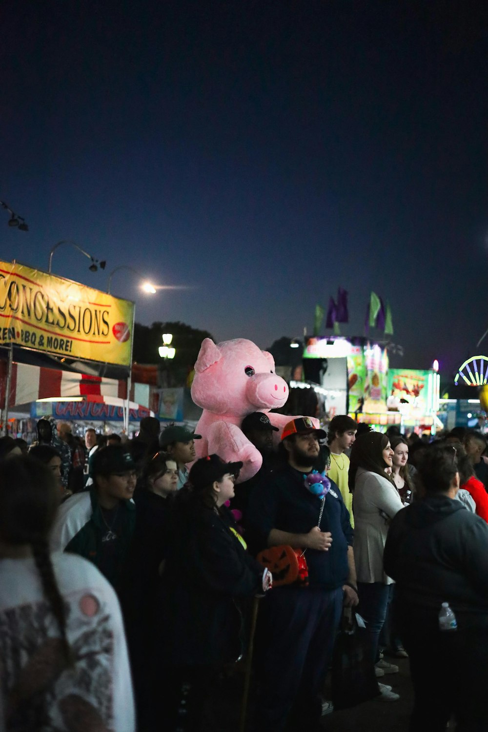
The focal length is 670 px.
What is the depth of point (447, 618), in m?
3.22
